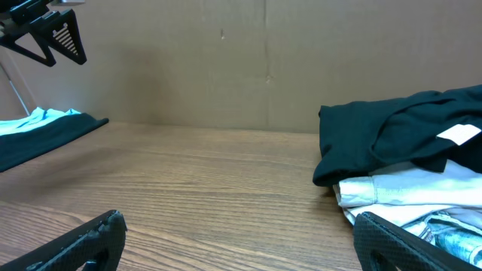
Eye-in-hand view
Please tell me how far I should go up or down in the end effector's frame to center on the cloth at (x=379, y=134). 2.6 inches down
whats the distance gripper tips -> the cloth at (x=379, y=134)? about 12.1 inches
